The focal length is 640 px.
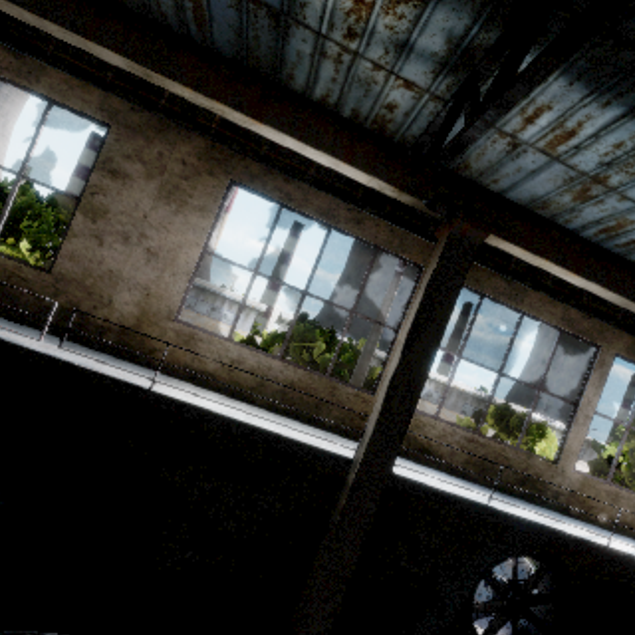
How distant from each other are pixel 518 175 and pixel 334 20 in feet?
13.3

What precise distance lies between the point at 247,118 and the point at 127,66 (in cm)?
154

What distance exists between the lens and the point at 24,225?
2498cm

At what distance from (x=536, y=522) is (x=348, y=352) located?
17.8m

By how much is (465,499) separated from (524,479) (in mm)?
3298

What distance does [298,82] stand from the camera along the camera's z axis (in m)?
11.4

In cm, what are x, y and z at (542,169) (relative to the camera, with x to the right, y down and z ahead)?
(377, -247, 1037)

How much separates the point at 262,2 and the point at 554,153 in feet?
15.4

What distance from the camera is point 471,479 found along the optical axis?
11935 millimetres

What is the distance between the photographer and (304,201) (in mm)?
11813

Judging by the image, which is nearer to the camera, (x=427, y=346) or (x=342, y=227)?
(x=427, y=346)

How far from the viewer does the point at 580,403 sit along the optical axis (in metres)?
12.2

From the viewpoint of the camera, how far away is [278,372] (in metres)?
11.7

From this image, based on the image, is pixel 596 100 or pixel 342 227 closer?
pixel 596 100

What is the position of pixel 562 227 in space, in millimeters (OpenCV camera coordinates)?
(4907, -1822, 12274)

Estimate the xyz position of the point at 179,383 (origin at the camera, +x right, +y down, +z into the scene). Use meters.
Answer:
(-2.18, 1.13, 10.97)

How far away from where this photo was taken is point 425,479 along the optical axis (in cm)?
990

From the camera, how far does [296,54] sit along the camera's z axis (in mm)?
10516

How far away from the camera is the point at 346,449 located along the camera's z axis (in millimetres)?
10112

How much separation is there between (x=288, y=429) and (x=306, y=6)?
595 centimetres
